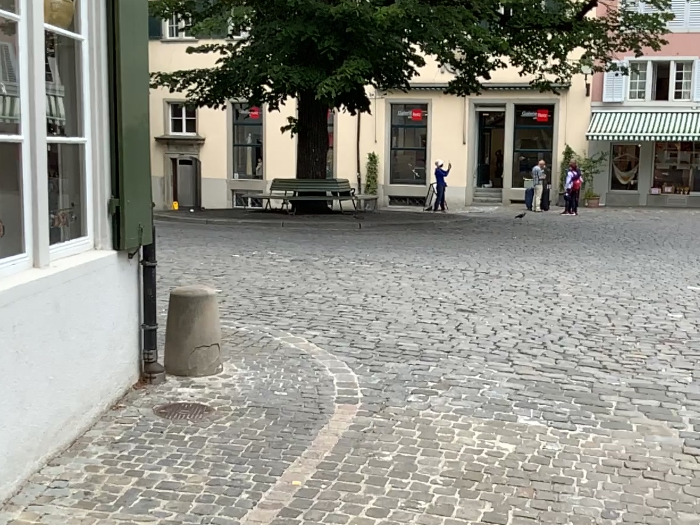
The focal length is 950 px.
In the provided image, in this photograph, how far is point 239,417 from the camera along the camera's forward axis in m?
4.76

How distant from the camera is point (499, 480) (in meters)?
4.13

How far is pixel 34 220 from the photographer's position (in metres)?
4.01

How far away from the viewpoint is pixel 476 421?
492cm

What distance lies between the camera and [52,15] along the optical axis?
4.04m

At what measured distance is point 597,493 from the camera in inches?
158

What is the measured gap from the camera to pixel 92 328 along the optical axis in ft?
14.5

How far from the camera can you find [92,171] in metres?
4.54

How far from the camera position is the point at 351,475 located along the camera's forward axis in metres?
4.09
